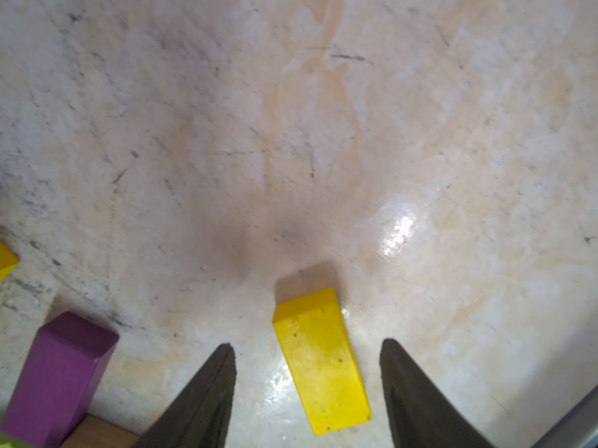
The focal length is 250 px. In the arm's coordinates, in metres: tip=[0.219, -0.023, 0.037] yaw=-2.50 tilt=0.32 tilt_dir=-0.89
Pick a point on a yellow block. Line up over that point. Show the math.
Yellow block: at (308, 324)
Going straight down, the gripper lands at: (306, 339)
Error right in the picture ≈ 0.001 m
Error up in the picture ≈ 0.007 m
Picture right, in the arm's axes = (cos(yaw), sin(yaw)) = (cos(-2.50), sin(-2.50)) = (-0.801, -0.598)
Picture up, in the arm's axes = (-sin(yaw), cos(yaw)) = (0.598, -0.801)
Move = error right * picture right + error up * picture up = 0.001 * (-0.801, -0.598) + 0.007 * (0.598, -0.801) = (0.003, -0.006) m
Goal = tip + move = (0.219, -0.023) + (0.003, -0.006) = (0.222, -0.029) m
Distance to move = sqrt(0.003^2 + (-0.006)^2) = 0.007 m
Lined up already (within 0.02 m)? 0.007 < 0.02, so yes
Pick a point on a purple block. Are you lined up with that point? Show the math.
Purple block: at (72, 347)
Going straight down, the gripper lands at: (306, 339)
Error right in the picture ≈ -0.104 m
Error up in the picture ≈ -0.006 m
Picture right, in the arm's axes = (cos(yaw), sin(yaw)) = (cos(-2.50), sin(-2.50)) = (-0.801, -0.598)
Picture up, in the arm's axes = (-sin(yaw), cos(yaw)) = (0.598, -0.801)
Move = error right * picture right + error up * picture up = -0.104 * (-0.801, -0.598) + (-0.006) * (0.598, -0.801) = (0.080, 0.067) m
Goal = tip + move = (0.219, -0.023) + (0.080, 0.067) = (0.299, 0.044) m
Distance to move = sqrt(0.080^2 + 0.067^2) = 0.104 m
Lined up (within 0.02 m)? 0.104 >= 0.02, so no
